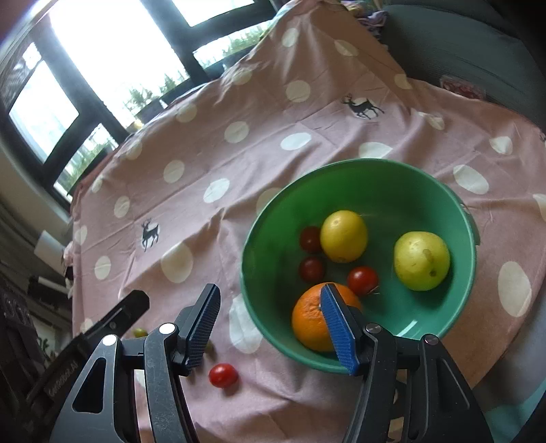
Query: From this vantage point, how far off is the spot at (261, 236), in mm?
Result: Around 216 millimeters.
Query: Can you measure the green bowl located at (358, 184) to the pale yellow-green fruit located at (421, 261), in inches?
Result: Around 4.5 inches, point to point.
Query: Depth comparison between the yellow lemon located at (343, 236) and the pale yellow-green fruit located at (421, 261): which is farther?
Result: The yellow lemon is the more distant one.
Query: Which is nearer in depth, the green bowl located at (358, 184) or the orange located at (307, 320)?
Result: It's the orange.
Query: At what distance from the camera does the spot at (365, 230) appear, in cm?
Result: Around 20.0 centimeters.
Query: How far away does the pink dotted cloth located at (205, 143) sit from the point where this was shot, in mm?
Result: It's about 515 millimeters away.
